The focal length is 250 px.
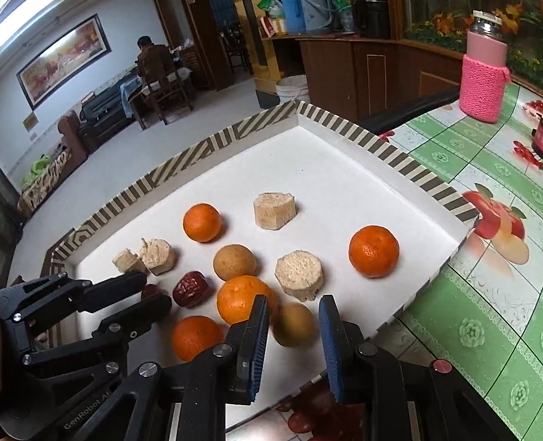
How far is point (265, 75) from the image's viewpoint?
6.210 ft

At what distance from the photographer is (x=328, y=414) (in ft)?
0.34

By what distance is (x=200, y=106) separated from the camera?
9.351 ft

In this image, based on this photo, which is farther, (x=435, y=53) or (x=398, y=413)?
(x=435, y=53)

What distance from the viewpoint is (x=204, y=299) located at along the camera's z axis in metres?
0.16

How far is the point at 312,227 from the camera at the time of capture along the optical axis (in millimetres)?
185

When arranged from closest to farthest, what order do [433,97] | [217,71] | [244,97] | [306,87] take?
[433,97]
[306,87]
[244,97]
[217,71]

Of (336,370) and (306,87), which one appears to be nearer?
(336,370)

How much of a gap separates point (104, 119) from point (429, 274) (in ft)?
15.26

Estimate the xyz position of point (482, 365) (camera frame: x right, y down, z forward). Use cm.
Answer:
(13.4, 9.0, 9.2)

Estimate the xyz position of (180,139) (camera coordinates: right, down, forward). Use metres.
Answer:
(-0.925, -0.829, 2.276)

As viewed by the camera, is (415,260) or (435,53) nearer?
(415,260)

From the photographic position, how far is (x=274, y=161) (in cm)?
24.4

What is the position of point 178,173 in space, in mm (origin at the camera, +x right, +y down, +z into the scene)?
(-95, -49, 236)

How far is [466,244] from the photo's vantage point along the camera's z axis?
151 mm

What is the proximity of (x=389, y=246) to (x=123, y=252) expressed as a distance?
7.71 inches

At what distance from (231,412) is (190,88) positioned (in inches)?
139.56

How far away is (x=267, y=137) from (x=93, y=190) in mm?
2827

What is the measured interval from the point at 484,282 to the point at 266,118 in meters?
0.26

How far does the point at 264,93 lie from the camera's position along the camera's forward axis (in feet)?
6.76

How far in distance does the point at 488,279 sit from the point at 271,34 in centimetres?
192.2

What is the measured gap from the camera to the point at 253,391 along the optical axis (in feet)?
0.21

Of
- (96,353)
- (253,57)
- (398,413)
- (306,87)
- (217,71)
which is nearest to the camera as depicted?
(398,413)
